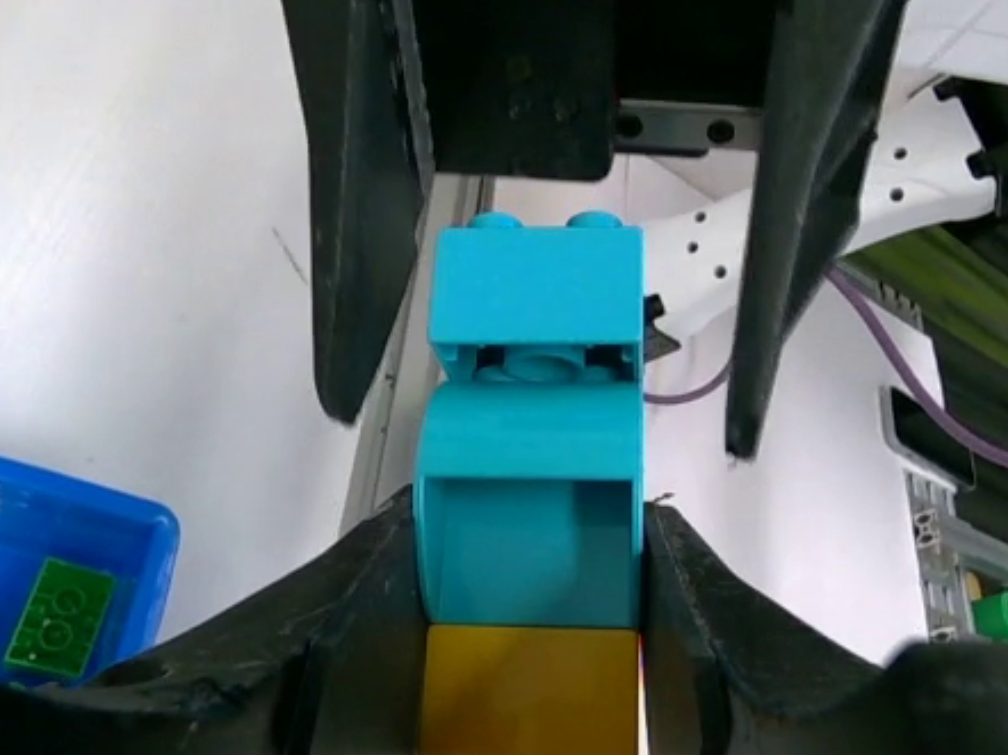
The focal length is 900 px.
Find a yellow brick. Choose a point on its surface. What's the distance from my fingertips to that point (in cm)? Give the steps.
Where the fingertips would meet: pixel (536, 516), depth ≈ 14.9 cm
Yellow brick: pixel (514, 694), depth ≈ 12.9 cm
Forward = object depth - fingertip depth = 12.9 - 14.9 = -2.0 cm
Right of the fingertips ≈ -0.2 cm
Down from the fingertips ≈ 2.4 cm
Distance = √(forward² + right² + down²) = √((-2.0)² + (-0.2)² + 2.4²) = 3.1 cm
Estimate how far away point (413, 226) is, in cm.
17.4
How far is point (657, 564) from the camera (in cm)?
11.5
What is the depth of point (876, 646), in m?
0.773
